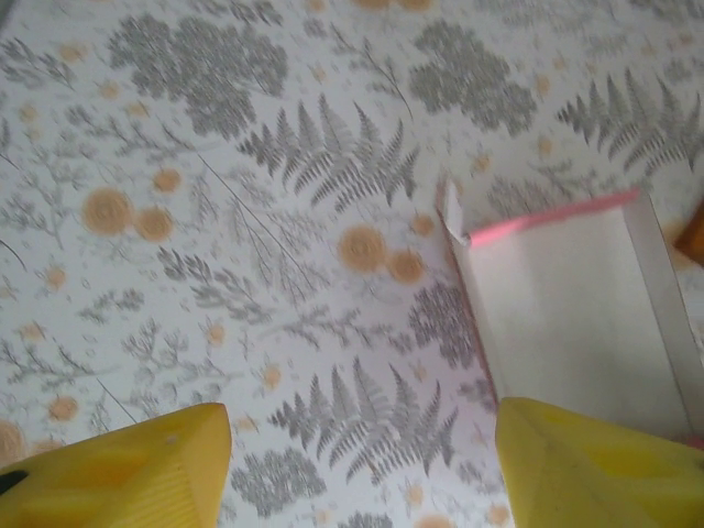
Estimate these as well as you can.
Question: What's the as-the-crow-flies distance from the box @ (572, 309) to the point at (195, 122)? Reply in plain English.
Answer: roughly 36.9 centimetres

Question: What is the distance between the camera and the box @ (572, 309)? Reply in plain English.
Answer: Approximately 37.8 centimetres.

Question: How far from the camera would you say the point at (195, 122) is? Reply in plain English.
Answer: Roughly 36.9 centimetres.

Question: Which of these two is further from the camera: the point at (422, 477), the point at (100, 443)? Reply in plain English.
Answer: I'd go with the point at (422, 477).

